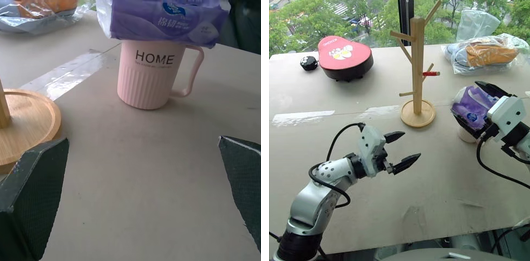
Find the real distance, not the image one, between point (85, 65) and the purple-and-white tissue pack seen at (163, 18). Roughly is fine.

21 cm

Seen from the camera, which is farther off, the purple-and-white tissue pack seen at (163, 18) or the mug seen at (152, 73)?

The mug

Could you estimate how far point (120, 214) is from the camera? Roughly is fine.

18 cm

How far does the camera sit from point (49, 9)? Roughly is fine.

46 cm

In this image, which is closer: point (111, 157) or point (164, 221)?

Point (164, 221)

